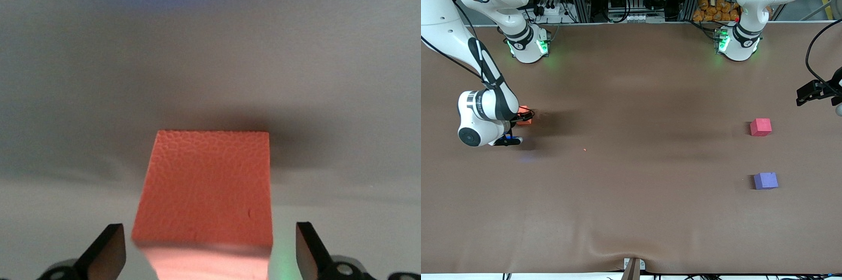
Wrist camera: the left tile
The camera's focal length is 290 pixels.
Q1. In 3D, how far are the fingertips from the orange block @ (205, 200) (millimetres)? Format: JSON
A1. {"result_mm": 45}

